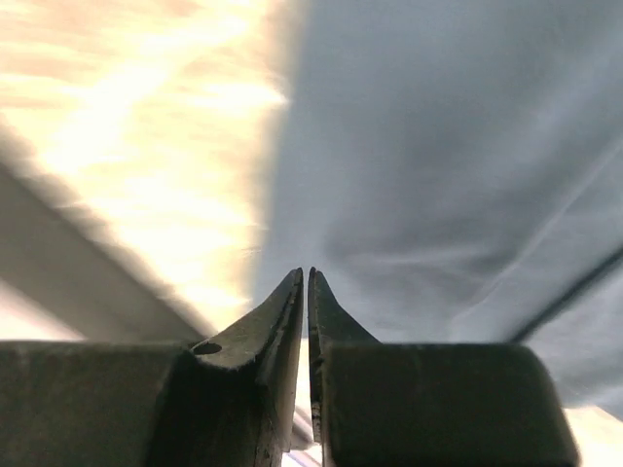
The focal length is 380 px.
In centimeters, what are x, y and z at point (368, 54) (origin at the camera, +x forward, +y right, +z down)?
(10.8, 1.4, -5.0)

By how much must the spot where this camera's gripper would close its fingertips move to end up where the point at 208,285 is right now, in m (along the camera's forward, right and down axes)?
(0.056, -0.054, 0.010)

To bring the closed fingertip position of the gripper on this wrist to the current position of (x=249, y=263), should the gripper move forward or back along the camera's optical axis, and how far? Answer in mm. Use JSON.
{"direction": "forward", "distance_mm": 37}

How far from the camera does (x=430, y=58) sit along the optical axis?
10.6cm

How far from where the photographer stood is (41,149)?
0.150 meters

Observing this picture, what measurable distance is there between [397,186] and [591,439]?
0.964 feet

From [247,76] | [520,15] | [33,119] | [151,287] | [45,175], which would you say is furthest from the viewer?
[151,287]

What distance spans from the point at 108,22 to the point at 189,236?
0.092 meters

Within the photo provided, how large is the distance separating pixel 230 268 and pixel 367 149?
0.320 feet

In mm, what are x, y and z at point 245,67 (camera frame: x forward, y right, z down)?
(115, -22, -50)

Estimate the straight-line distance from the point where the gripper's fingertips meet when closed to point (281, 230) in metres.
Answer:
0.027

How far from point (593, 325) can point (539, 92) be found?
135 millimetres

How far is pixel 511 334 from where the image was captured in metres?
0.201

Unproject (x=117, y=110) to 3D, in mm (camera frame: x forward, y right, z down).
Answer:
(132, -70, -42)

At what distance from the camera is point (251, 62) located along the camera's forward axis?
4.48 inches

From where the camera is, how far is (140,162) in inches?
5.86

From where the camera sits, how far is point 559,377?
22.7 cm

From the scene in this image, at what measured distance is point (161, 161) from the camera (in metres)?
0.147

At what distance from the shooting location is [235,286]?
0.664 feet

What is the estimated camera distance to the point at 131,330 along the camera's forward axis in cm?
25.8

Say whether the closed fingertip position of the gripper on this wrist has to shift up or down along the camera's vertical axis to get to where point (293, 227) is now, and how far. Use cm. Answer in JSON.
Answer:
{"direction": "up", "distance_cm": 2.0}

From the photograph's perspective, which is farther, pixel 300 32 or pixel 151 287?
pixel 151 287

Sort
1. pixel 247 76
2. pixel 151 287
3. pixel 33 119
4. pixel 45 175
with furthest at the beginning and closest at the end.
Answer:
1. pixel 151 287
2. pixel 45 175
3. pixel 33 119
4. pixel 247 76

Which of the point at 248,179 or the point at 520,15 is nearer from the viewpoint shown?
the point at 520,15

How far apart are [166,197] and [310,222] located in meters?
0.061

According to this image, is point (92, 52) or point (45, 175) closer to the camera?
point (92, 52)

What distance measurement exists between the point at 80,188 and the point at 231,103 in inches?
3.44
